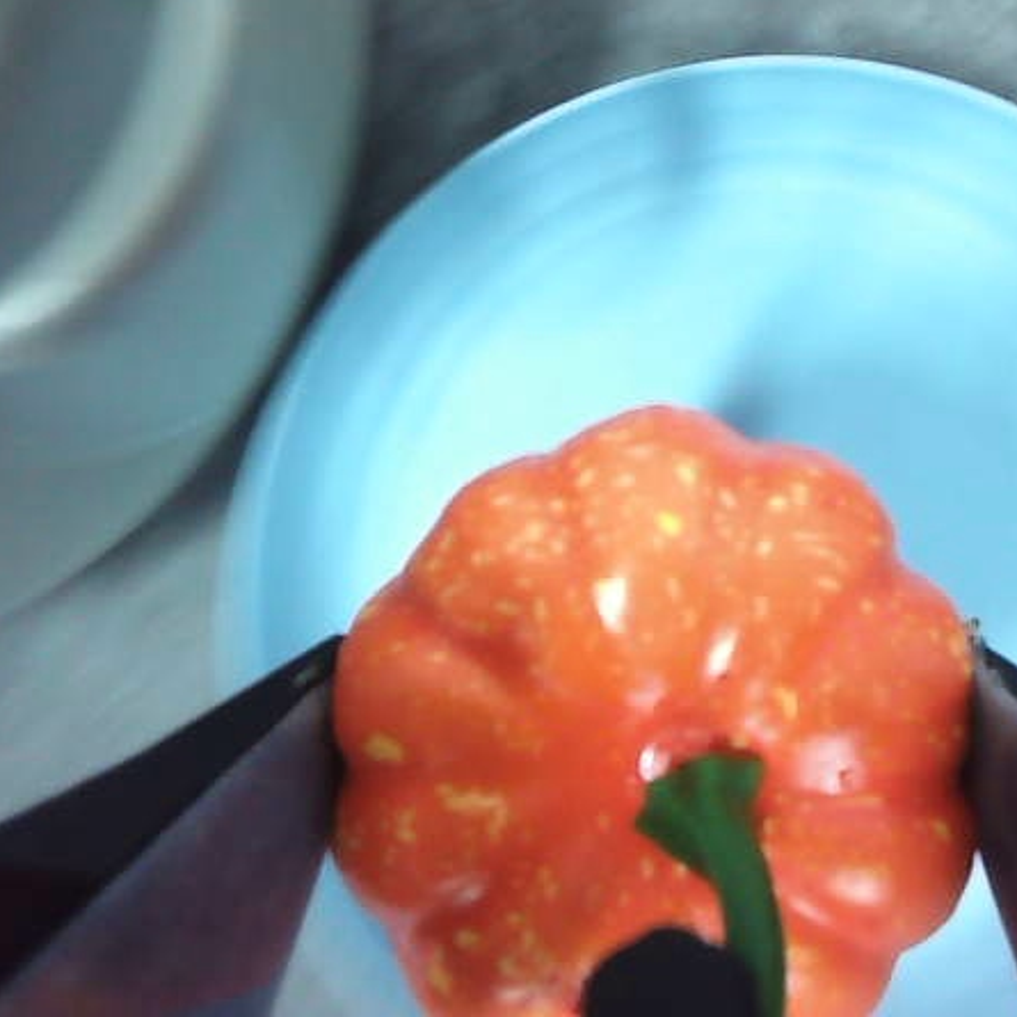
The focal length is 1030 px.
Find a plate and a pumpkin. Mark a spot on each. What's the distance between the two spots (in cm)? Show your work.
Plate: pixel (1002, 332), depth ≈ 21.2 cm
Pumpkin: pixel (654, 707), depth ≈ 10.4 cm
Gap across the image ≈ 8.8 cm
Depth gap = 21.2 − 10.4 = 10.8 cm
Straight-line distance = √(gap across the image² + depth gap²) = √(8.8² + 10.8²) = 13.9 cm
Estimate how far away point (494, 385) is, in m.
0.225
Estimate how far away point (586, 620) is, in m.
0.103
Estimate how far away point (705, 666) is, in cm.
10.5
